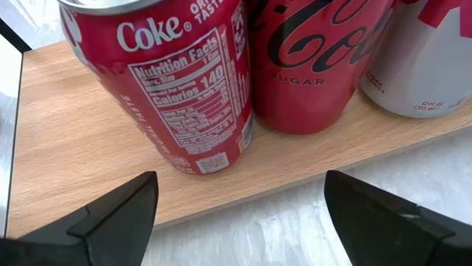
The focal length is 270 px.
* **move to the Diet Coke can at (426, 74) in tool frame:** right by 96 millimeters; up by 40 millimeters; forward by 46 millimeters
* **left or right from the fingertips to the red Coca-Cola can at (156, 39):** left
* **the red Coca-Cola can at (156, 39) height off gripper centerline, wrist view:** up by 56 millimeters
* **camera-to-red Coca-Cola can at (156, 39) distance:** 81 millimeters
